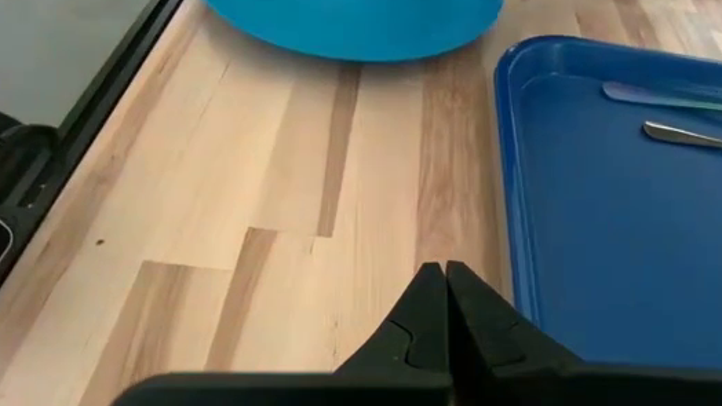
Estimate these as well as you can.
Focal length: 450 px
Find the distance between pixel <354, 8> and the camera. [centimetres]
35.7 centimetres.
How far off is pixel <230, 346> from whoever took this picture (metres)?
It's about 0.198 metres away.
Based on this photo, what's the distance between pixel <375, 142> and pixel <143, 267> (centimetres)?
I'd say 14.3 centimetres.
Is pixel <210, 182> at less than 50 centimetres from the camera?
yes
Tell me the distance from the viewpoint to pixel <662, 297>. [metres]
About 0.222 metres.
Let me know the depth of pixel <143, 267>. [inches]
Looks like 8.6 inches.
